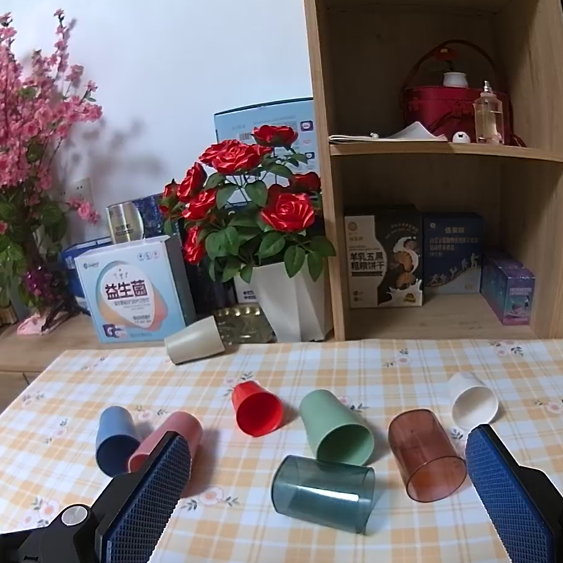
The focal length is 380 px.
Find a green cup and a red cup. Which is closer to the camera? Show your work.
Green cup: pixel (353, 439), depth ≈ 45.9 cm
Red cup: pixel (257, 409), depth ≈ 51.8 cm
Compare the depths: 45.9 < 51.8
Closer: green cup
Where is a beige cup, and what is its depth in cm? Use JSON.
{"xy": [199, 339], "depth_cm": 68.0}
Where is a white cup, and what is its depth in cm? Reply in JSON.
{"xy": [472, 400], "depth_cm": 48.5}
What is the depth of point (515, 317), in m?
0.758
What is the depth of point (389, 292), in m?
0.880
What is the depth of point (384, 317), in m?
0.852
